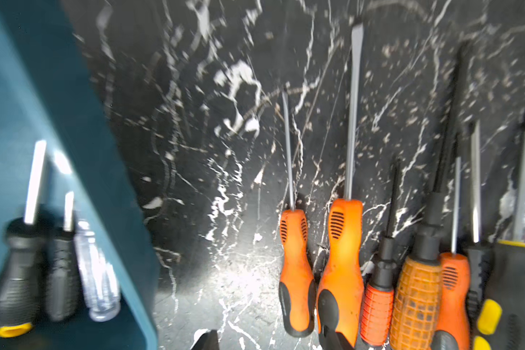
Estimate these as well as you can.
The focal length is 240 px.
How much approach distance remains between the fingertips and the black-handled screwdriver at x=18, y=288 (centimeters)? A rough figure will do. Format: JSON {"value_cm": 5}
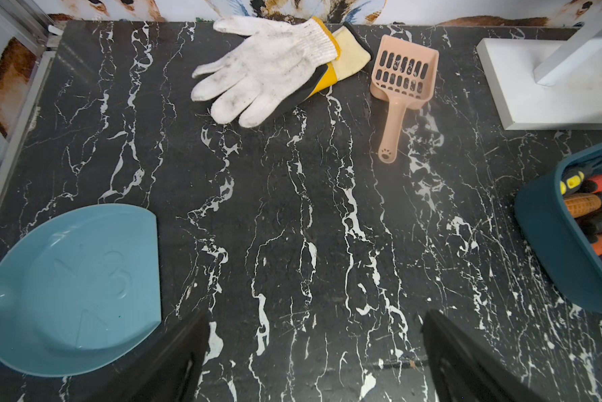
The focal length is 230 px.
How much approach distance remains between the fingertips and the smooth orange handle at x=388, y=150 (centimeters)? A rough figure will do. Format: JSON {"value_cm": 22}
